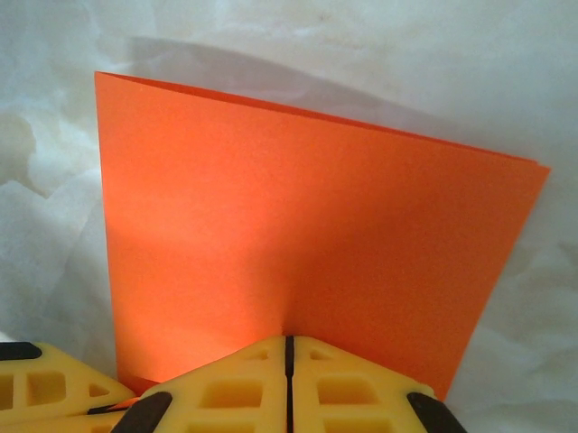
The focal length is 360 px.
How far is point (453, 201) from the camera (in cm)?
6.6
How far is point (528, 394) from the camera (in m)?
0.074
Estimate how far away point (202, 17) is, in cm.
8.0
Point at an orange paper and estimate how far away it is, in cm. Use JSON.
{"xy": [264, 220], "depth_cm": 8.1}
